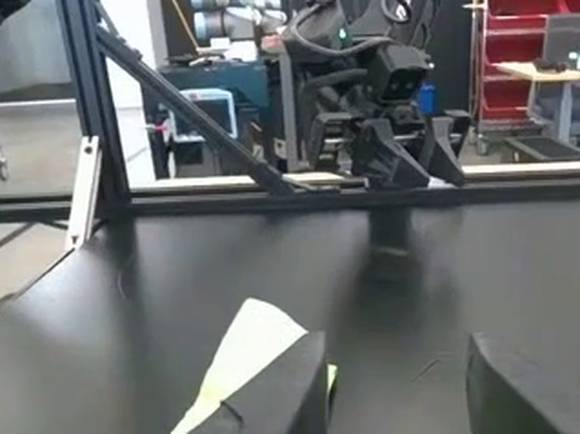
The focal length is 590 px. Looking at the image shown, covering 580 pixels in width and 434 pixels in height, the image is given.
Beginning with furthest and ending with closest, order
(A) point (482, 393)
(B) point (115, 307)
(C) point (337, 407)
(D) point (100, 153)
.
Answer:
(D) point (100, 153) → (B) point (115, 307) → (C) point (337, 407) → (A) point (482, 393)

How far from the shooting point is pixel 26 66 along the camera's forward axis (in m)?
4.62

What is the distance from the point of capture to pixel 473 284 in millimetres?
536

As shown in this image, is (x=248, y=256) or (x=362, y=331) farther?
(x=248, y=256)

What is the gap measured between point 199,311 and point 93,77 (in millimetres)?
342

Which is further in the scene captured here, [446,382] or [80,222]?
[80,222]

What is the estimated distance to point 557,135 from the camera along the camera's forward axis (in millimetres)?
2977

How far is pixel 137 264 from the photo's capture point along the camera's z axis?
646mm

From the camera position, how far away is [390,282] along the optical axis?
0.56 m

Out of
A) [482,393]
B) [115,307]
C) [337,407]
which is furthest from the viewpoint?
[115,307]

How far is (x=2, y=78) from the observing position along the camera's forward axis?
183.79 inches

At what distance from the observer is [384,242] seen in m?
0.66

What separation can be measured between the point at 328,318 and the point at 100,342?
0.610ft

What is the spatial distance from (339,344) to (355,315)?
4.7cm

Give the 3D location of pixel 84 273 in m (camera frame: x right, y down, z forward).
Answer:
(-0.213, 0.060, 0.634)

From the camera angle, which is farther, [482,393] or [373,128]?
[373,128]

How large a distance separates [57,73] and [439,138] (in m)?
4.53

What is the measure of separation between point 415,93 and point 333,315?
249 millimetres

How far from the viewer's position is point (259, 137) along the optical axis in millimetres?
2483

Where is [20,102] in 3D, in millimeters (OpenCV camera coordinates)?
(-2027, -860, 4702)

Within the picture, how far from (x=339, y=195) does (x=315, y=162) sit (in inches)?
8.22

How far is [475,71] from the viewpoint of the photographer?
3.60 m

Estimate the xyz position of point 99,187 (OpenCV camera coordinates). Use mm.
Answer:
(-236, -35, 762)
